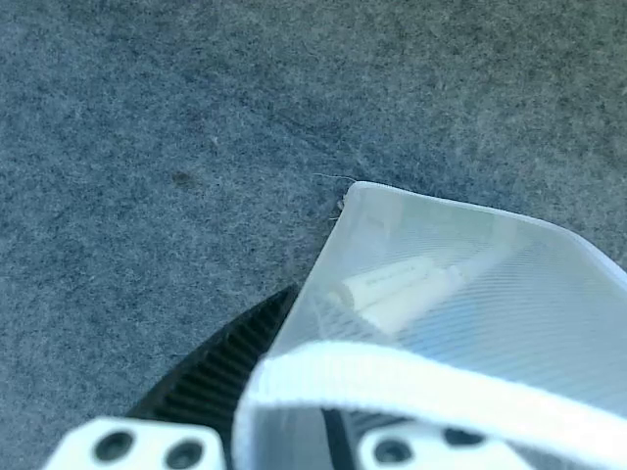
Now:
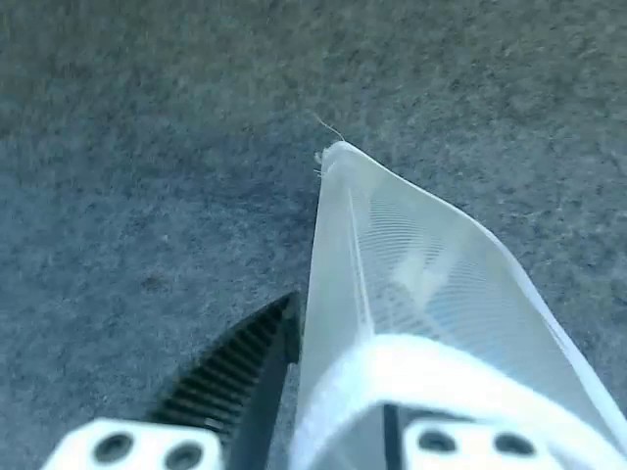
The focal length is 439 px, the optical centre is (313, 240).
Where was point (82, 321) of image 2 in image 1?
[94, 192]
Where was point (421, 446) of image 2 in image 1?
on the gripper
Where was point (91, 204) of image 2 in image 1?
[145, 68]
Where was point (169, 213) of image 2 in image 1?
[229, 114]
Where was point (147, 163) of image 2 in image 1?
[223, 48]
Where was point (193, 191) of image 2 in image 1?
[263, 100]
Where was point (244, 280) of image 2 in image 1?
[283, 215]
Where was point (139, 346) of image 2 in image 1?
[149, 240]
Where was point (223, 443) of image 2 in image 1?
on the gripper
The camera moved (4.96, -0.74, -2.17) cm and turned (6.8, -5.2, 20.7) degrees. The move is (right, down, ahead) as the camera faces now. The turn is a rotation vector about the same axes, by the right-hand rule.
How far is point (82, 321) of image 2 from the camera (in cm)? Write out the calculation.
Same point in image 1: (94, 192)
Lens distortion: small
Corrected for the turn = (94, 192) rotated by (-6.8, 5.2, -20.7) degrees = (147, 315)
Disparity in x = 147 − 82 = 65 px
Pixels from centre = 147 − 313 = -166 px
Depth = (focal length × move right − pixels from centre × move ahead) / disparity = (439 × 4.96 − (-166) × (-2.17)) / 65 = (2177.44 − 360.22) / 65 = 1817.22 / 65 = 28.0 cm
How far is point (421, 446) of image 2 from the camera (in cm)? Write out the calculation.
Same point in image 1: it moves with the camera, so can't triangulate
Depth ≈ 6.9 cm
